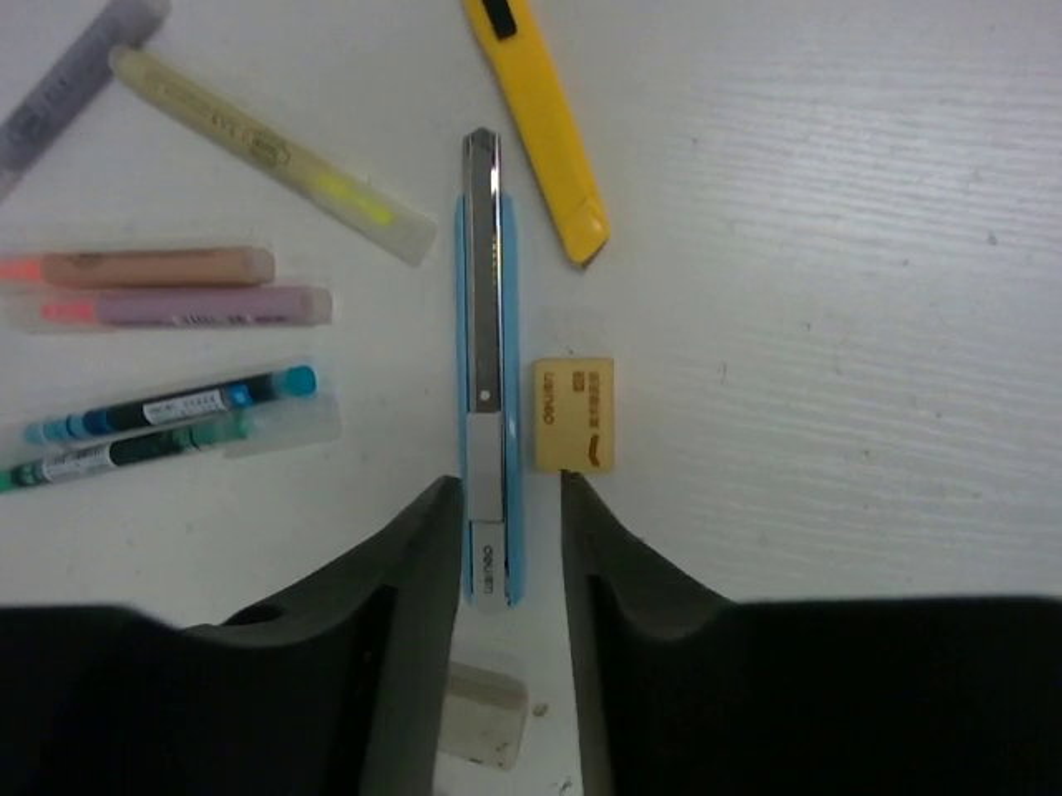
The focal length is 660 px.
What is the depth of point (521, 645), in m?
0.21
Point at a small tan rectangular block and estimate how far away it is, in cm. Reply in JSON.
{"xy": [573, 388], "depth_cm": 18.2}
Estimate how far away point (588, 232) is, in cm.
18.0
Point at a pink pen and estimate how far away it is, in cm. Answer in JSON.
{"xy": [292, 305], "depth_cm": 19.9}
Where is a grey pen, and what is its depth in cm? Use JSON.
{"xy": [78, 75], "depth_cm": 20.8}
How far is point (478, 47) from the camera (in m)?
0.19
